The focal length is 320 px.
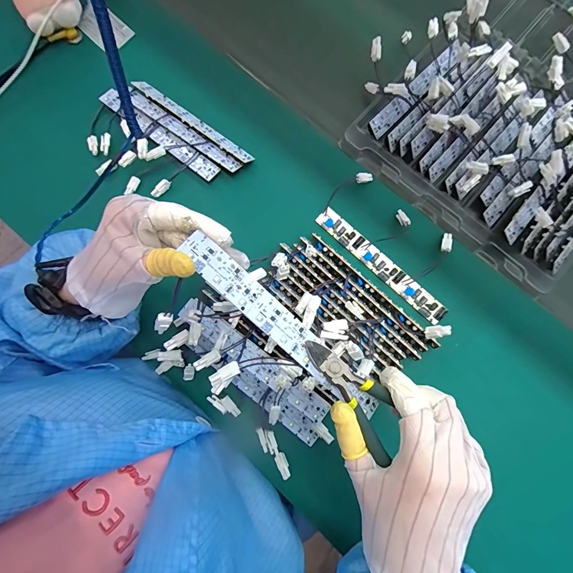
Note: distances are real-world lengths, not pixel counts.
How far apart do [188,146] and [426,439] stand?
409 millimetres

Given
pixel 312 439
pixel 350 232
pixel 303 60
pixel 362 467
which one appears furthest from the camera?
pixel 303 60

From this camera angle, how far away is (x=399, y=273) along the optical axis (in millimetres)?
388

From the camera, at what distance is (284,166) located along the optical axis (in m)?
0.42

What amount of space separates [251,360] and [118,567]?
7.49 inches

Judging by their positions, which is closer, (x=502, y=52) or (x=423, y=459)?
(x=423, y=459)

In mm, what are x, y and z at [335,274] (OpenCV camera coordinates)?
(58, -14, 378)

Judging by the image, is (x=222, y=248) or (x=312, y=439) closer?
(x=222, y=248)

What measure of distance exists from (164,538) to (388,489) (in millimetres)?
147

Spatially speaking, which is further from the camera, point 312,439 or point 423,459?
point 312,439

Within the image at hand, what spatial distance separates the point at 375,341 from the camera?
1.198ft

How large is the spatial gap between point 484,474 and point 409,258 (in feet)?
0.79

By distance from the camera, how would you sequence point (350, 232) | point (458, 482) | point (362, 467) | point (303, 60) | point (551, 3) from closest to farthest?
point (458, 482), point (362, 467), point (350, 232), point (551, 3), point (303, 60)

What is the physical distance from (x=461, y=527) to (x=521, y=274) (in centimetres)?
29.6

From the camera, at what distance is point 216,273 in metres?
0.22

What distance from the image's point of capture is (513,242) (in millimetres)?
380

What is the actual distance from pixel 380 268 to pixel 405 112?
0.713ft

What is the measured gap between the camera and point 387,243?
39.5 centimetres

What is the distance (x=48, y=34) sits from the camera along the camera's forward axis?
0.44 metres

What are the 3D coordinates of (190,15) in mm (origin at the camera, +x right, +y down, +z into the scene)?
(-150, -422, 497)

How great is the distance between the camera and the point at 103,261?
23.3 cm

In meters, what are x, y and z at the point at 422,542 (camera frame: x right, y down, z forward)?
(0.082, 0.154, 0.192)

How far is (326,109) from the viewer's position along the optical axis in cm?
72.5
